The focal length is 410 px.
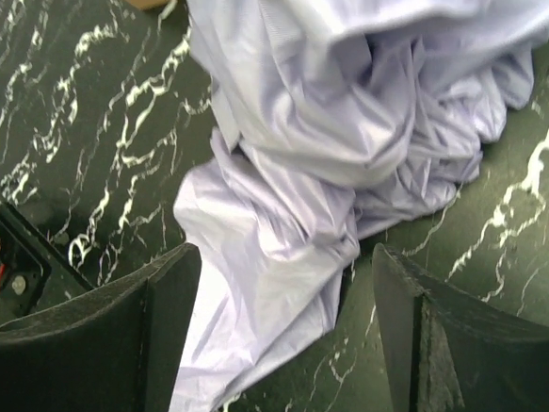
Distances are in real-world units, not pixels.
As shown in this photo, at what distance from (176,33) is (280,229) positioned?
0.253 m

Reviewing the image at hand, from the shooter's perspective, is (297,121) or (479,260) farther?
(479,260)

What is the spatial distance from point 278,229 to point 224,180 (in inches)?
2.02

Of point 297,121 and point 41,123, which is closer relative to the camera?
point 297,121

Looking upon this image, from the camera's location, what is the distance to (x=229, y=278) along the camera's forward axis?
11.89 inches

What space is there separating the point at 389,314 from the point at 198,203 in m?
0.181

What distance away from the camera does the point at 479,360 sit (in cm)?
5.8

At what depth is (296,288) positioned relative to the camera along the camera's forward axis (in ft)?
0.858

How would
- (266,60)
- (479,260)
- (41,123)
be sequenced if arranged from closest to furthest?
(266,60)
(479,260)
(41,123)

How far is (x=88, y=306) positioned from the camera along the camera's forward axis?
0.090 meters

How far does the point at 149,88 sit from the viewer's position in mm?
408

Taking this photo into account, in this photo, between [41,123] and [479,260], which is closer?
[479,260]

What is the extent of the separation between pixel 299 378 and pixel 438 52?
0.793 feet

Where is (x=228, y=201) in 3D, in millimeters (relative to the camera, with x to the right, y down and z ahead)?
(-29, -3, 269)

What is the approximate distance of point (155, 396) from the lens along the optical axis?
10.7cm

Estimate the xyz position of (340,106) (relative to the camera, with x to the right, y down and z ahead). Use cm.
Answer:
(2.6, -3.9, 15.8)

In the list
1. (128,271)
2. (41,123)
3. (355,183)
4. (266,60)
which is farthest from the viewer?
(41,123)

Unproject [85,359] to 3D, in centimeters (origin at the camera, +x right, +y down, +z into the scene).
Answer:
(-3.3, 2.7, 7.3)

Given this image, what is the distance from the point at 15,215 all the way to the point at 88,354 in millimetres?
501

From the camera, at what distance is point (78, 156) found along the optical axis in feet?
1.471

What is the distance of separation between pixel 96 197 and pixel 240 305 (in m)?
0.218

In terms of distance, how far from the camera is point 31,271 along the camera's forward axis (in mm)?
463

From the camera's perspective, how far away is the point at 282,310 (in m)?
0.276
